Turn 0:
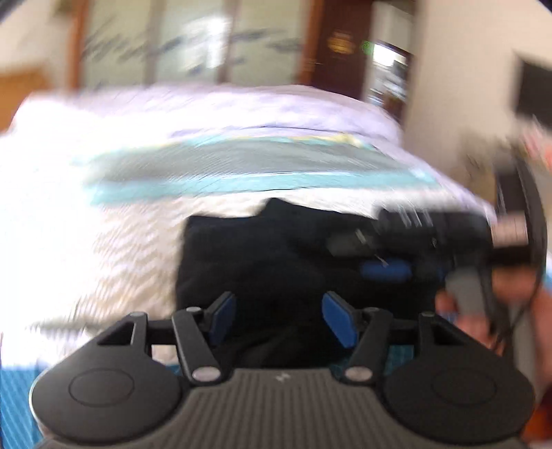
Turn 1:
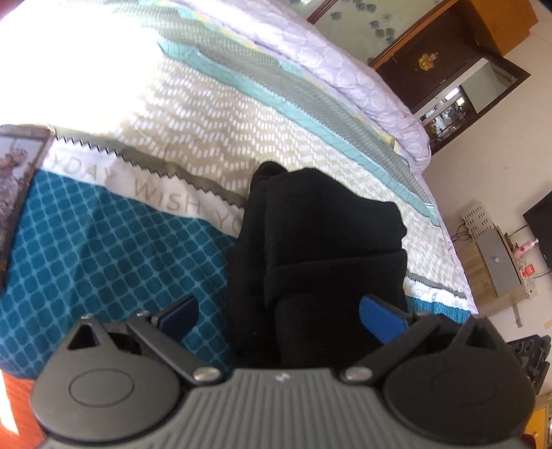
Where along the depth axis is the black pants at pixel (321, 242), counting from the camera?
191 mm.
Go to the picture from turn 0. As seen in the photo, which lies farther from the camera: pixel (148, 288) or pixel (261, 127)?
Pixel (261, 127).
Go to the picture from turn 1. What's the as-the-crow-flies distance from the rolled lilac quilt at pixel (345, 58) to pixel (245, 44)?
560 mm.
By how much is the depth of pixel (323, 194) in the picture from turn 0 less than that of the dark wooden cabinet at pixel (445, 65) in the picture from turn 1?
1383 mm.
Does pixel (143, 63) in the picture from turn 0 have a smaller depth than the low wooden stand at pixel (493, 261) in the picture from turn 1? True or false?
False.
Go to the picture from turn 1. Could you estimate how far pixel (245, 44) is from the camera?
587 mm.
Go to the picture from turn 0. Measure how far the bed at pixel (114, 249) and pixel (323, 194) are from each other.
392 mm.
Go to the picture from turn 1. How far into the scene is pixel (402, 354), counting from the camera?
66 mm.
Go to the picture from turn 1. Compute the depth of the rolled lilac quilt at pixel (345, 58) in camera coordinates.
917 mm.
